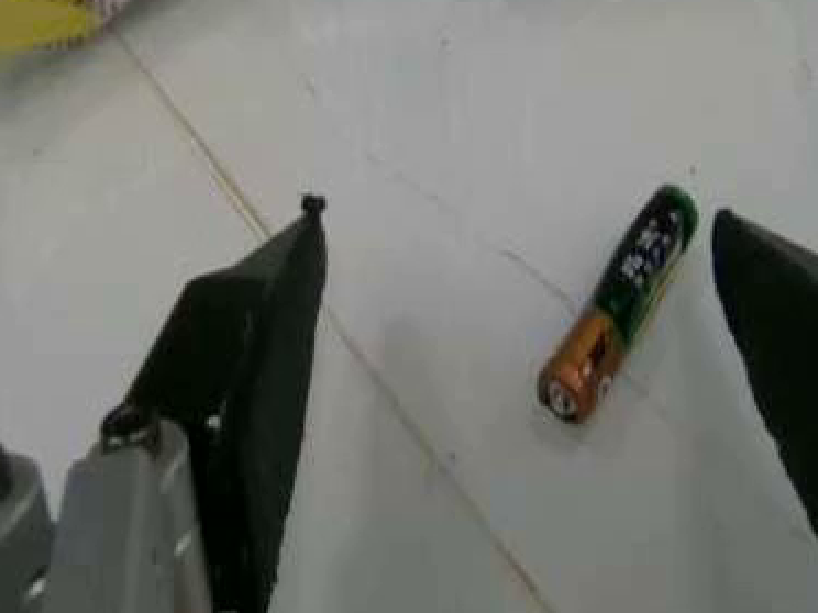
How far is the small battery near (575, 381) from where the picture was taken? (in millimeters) About 126 millimeters from the camera.
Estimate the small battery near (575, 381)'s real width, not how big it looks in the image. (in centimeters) 1.1 centimeters
